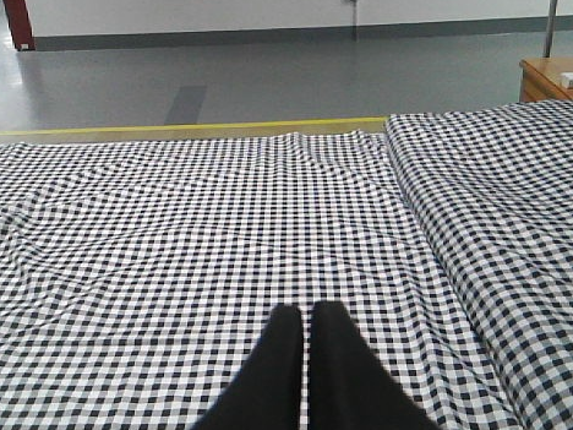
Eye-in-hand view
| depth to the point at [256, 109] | 3.365 meters |
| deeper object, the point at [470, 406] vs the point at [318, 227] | the point at [318, 227] |
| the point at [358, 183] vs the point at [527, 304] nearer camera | the point at [527, 304] |
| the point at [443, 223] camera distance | 0.977 meters |
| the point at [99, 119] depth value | 3.350 meters |
